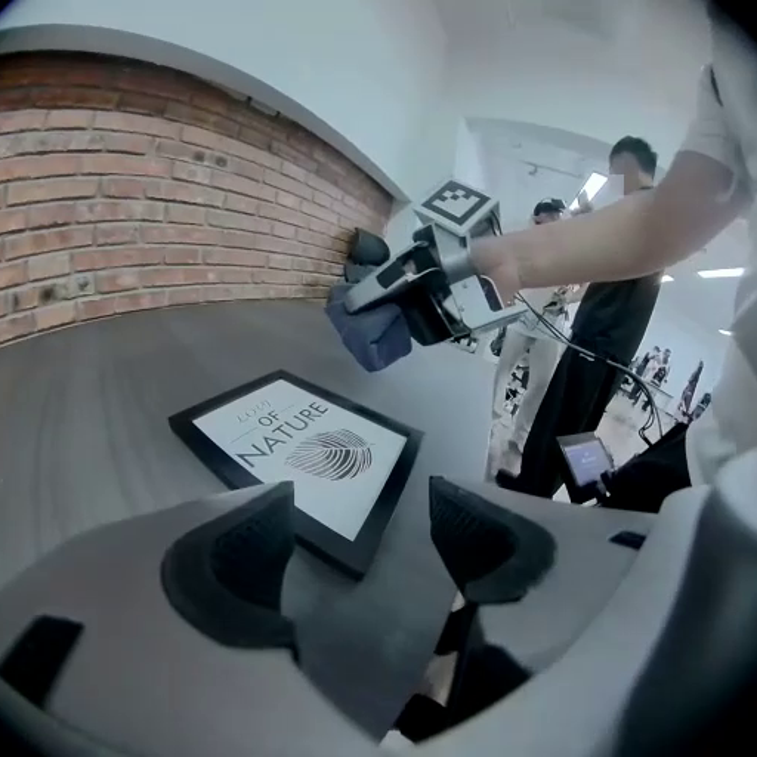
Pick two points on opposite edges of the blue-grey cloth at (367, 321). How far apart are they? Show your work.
True span ≈ 7.0 cm
Edges: (340, 337), (395, 306)
Apparent span = sqrt((395 - 340)^2 + (337 - 306)^2) = 63 px
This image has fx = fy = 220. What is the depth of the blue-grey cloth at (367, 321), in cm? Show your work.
Depth = focal length * true span / apparent span = 220 * 7.0 / 63 = 24.4 cm
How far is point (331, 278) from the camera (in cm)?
105.5
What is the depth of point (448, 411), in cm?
30.4
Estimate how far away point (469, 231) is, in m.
0.169
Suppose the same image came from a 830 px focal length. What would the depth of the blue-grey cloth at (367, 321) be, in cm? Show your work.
Depth = focal length * true span / apparent span = 830 * 7.0 / 63 = 92.2 cm
